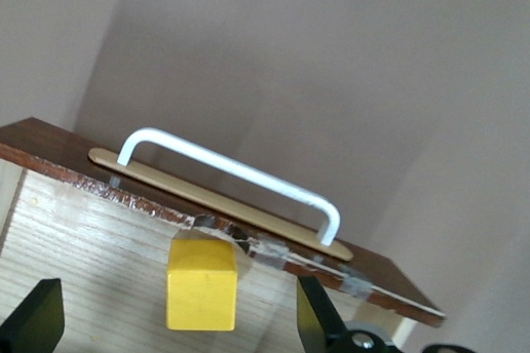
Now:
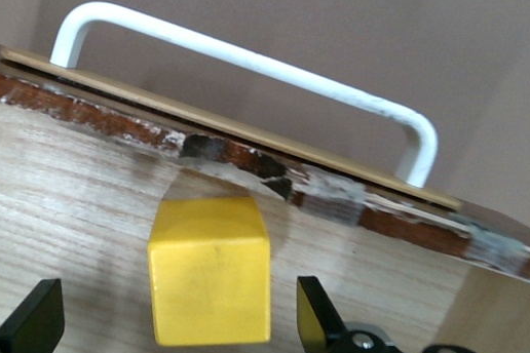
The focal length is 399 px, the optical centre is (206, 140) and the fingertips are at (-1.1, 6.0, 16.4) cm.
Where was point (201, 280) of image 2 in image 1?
[196, 293]
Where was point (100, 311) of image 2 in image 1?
[126, 306]
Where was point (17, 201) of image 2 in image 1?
[80, 233]
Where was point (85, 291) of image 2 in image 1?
[118, 293]
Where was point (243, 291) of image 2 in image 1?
[220, 301]
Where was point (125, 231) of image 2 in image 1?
[148, 256]
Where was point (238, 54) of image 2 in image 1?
[225, 164]
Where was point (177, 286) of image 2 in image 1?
[182, 295]
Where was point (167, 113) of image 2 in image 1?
[184, 198]
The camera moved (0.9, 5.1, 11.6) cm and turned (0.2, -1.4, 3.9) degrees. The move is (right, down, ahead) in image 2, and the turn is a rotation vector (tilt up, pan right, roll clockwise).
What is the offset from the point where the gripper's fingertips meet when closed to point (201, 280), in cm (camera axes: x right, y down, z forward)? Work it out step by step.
In image 1: (196, 293)
Lens distortion: small
Corrected for the turn = (196, 293) rotated by (-0.2, 1.4, -3.9) degrees = (216, 295)
Shift in x = 216 - 201 = 15 px
Pixels from centre = 216 - 206 = 10 px
Depth = (focal length * move right - pixels from centre * move ahead) / shift = (399 * 0.9 - 10 * 11.6) / 15 = (359.1 - 116) / 15 = 243.1 / 15 = 16.2 cm
Right of the camera = (x - centre x) * depth / focal length = (201 - 206) * 16.2 / 399 = -0.2 cm
Down from the camera = (y - centre y) * depth / focal length = (280 - 140) * 16.2 / 399 = 5.7 cm
From the fingertips = (right, down, depth) - fingertips = (-0.2, 5.7, 16.2) - (-1.1, 6.0, 16.4) = (0.9, -0.3, -0.2) cm
Between the fingers? yes
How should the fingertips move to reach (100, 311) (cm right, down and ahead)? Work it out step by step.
In image 1: (126, 306)
Lens distortion: small
Corrected for the turn = (126, 306) rotated by (-0.2, 1.4, -3.9) degrees = (147, 312)
Shift in x = 147 - 100 = 47 px
Pixels from centre = 147 - 206 = -59 px
Depth = (focal length * move right - pixels from centre * move ahead) / shift = (399 * 0.9 - (-59) * 11.6) / 47 = (359.1 - (-684.4)) / 47 = 1043.5 / 47 = 22.2 cm
Right of the camera: about -6.0 cm
Down from the camera: about 9.6 cm
From the fingertips = (right, down, depth) - fingertips = (-6.0, 9.6, 22.2) - (-1.1, 6.0, 16.4) = (-4.9, 3.6, 5.8) cm
Between the fingers? no
